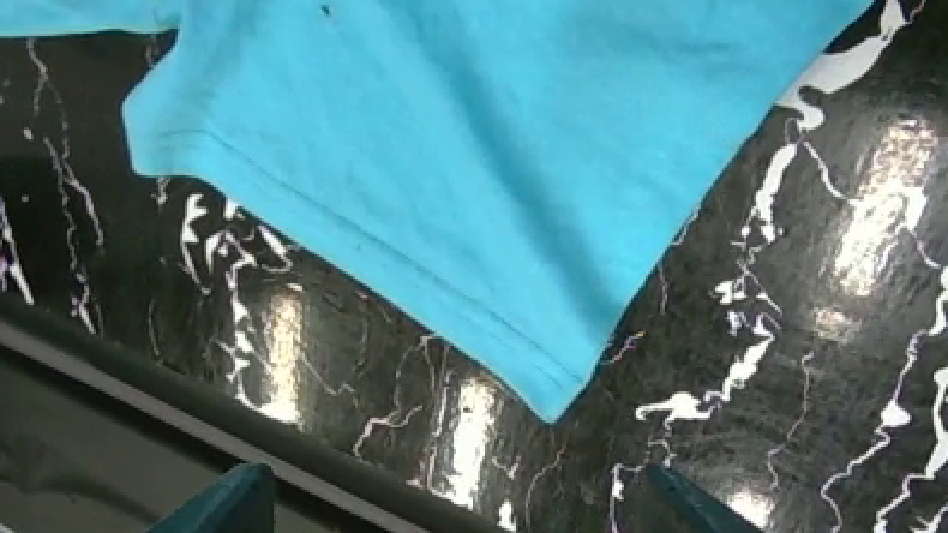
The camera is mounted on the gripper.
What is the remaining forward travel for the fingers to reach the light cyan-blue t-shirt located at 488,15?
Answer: 0.139 m
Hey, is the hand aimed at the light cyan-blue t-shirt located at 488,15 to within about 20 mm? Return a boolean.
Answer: true
